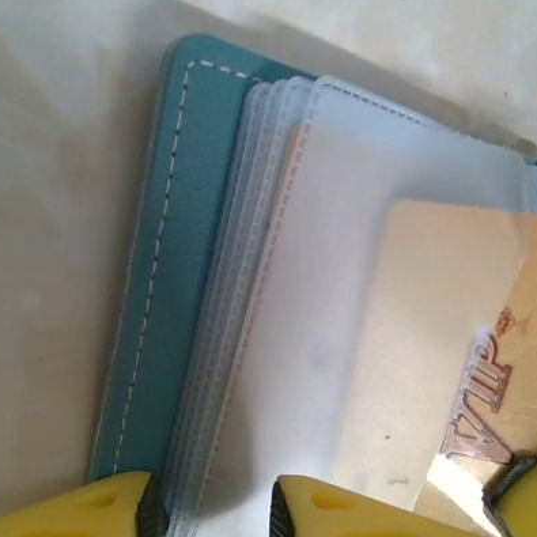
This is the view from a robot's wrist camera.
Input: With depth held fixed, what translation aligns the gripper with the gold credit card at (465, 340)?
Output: right 5.0 centimetres; up 1.8 centimetres
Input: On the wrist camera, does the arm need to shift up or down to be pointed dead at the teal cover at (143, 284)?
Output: up
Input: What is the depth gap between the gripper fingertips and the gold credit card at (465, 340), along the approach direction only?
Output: 2.5 centimetres
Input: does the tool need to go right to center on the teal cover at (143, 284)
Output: no
